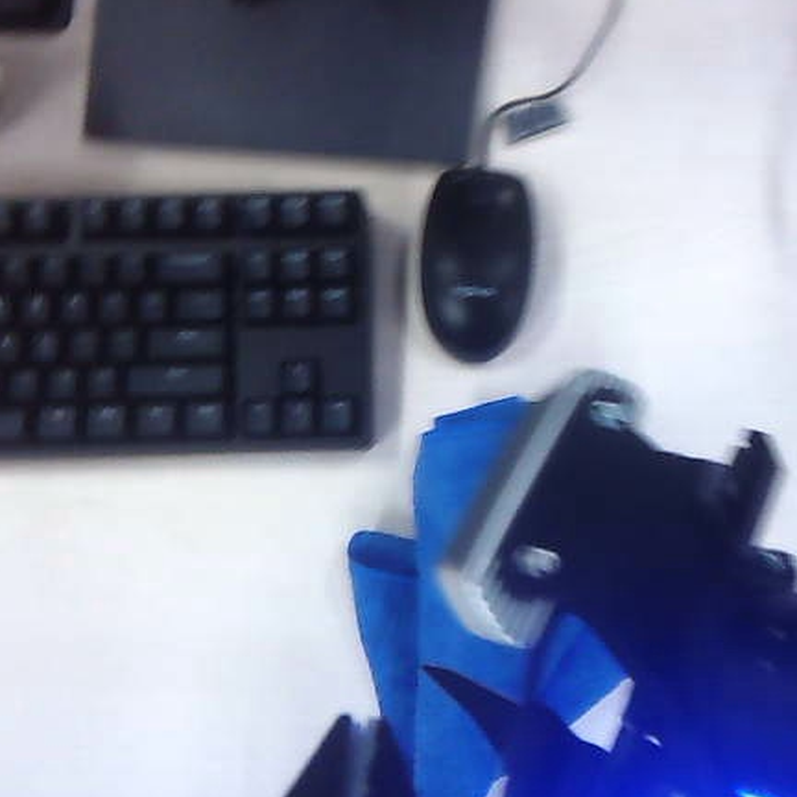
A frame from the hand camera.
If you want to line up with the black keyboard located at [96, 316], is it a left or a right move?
Left.

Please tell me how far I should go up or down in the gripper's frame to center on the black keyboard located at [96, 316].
You'd move 9 cm down.

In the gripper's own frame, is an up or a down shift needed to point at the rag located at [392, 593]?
It's down.

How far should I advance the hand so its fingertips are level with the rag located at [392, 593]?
Something like 24 cm.

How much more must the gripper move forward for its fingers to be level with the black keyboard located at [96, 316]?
The black keyboard located at [96, 316]: 32 cm.

